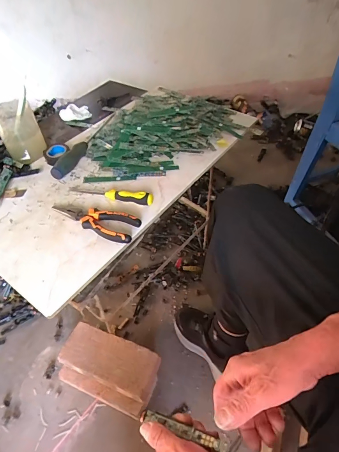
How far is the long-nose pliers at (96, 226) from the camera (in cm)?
51.1
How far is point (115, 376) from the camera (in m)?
0.70
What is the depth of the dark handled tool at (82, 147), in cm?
65.0
